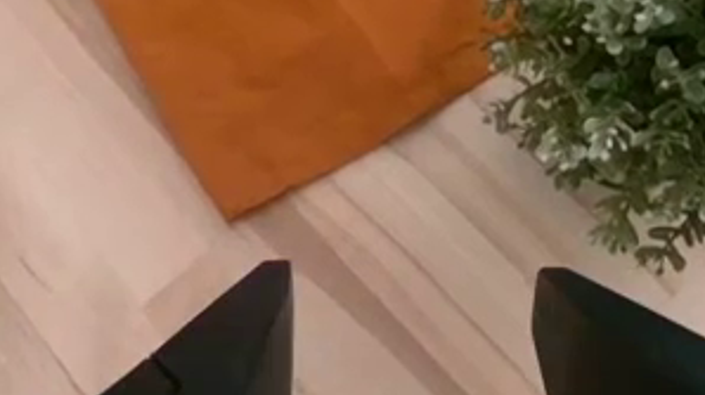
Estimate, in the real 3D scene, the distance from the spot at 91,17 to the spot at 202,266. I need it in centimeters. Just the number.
16.9

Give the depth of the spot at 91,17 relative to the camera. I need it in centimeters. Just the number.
44.6

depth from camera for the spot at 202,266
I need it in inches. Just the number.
15.6

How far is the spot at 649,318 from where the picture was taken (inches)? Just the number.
3.5

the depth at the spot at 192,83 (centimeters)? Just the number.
42.9

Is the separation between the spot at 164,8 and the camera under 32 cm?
No.

